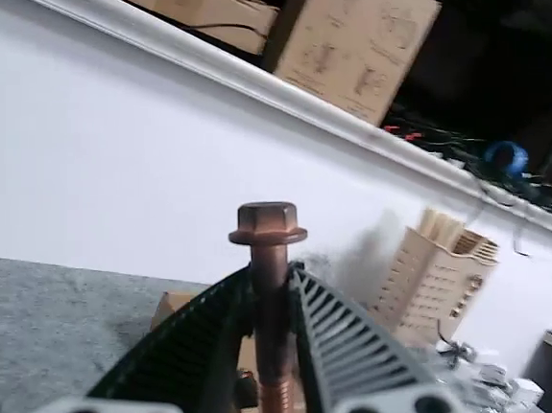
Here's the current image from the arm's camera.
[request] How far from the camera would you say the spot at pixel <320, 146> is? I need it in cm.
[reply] 68
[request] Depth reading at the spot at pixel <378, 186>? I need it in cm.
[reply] 76
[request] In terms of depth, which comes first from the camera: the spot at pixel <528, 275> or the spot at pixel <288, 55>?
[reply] spot at pixel <288, 55>
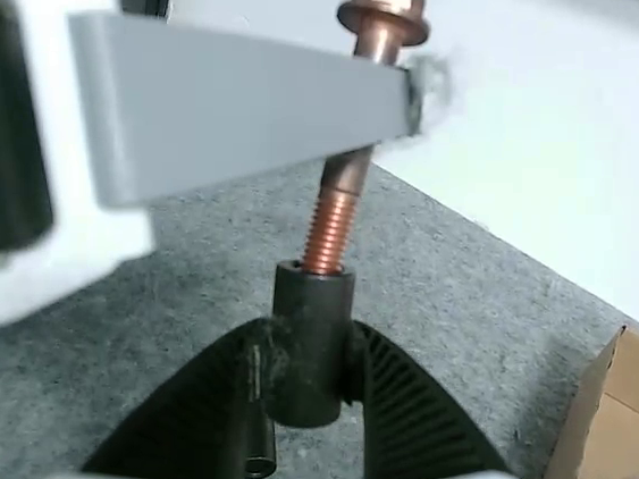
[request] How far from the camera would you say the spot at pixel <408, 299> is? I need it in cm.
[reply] 37
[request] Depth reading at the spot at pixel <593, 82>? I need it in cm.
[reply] 40
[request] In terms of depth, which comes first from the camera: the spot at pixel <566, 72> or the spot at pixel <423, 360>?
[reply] spot at pixel <423, 360>
